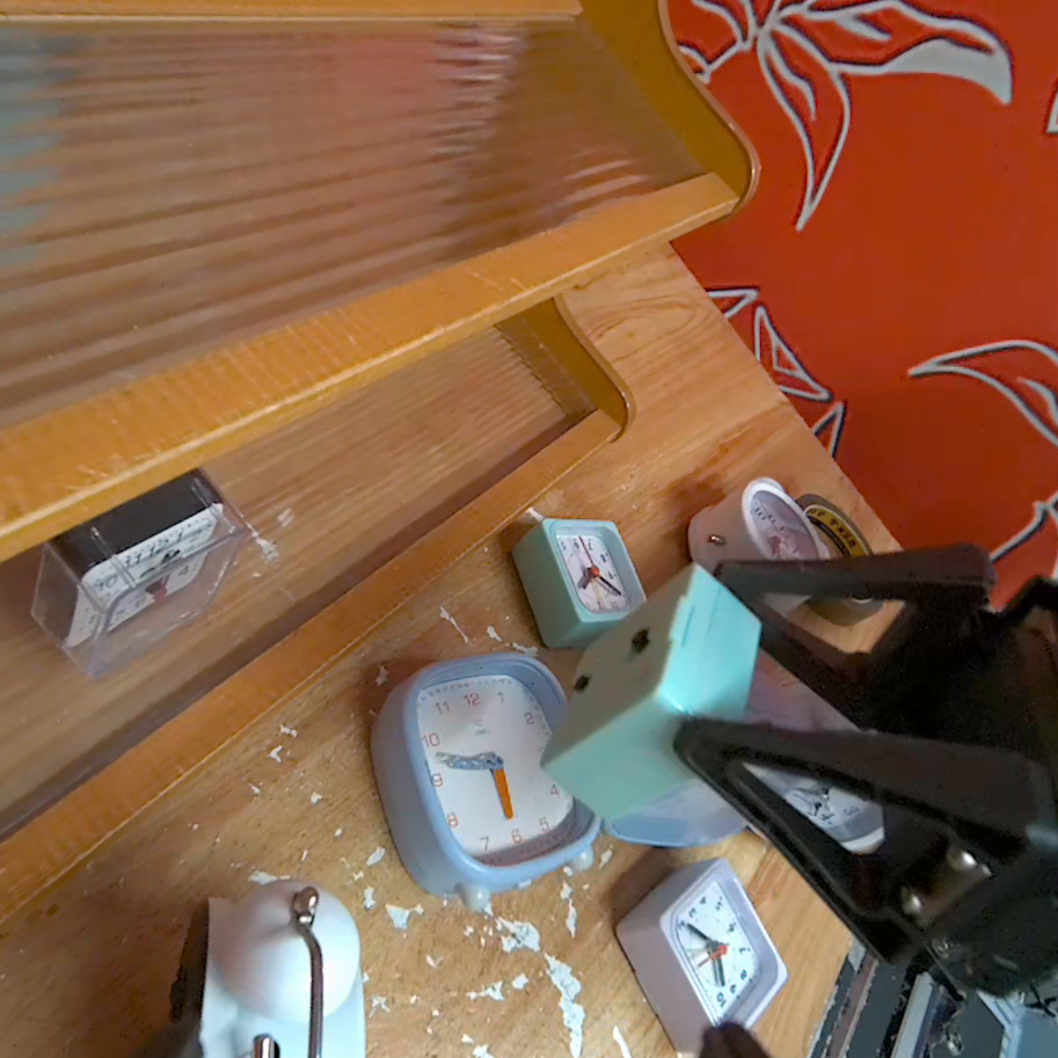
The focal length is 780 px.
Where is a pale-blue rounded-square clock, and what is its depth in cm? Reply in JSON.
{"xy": [483, 821], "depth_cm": 32.4}
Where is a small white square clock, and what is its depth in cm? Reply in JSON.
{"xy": [693, 936], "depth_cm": 35.5}
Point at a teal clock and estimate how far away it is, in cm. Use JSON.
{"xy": [577, 569], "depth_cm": 42.0}
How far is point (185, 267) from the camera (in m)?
0.198
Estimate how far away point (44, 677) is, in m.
0.285
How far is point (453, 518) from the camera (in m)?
0.402
